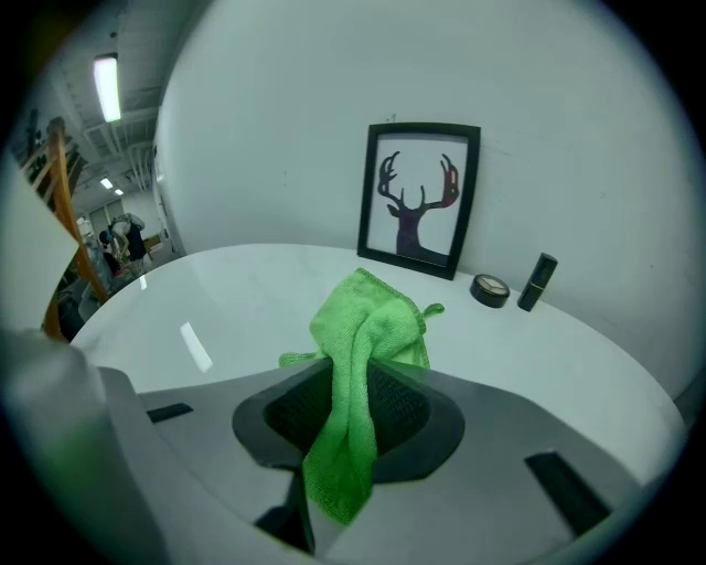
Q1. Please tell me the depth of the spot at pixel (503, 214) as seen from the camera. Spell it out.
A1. nineteen centimetres

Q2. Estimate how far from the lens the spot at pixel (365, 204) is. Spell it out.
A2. twenty-seven centimetres

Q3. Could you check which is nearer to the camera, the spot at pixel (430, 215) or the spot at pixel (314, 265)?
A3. the spot at pixel (430, 215)

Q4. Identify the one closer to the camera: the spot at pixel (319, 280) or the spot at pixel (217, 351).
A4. the spot at pixel (217, 351)

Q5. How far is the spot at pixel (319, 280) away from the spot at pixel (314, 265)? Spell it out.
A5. five centimetres

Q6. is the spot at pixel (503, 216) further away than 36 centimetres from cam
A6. nope

